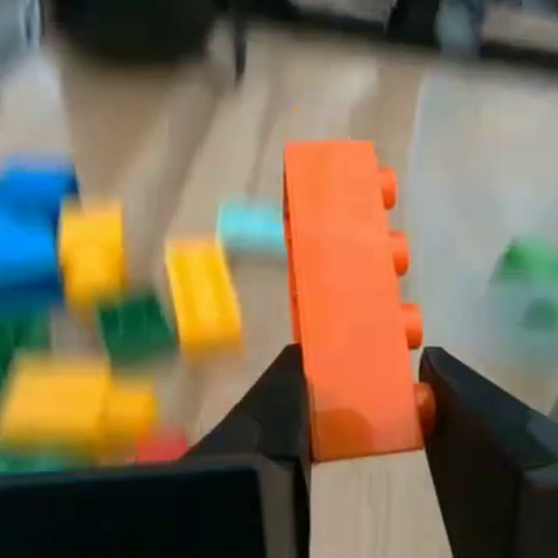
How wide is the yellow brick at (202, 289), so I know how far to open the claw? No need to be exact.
31 millimeters.

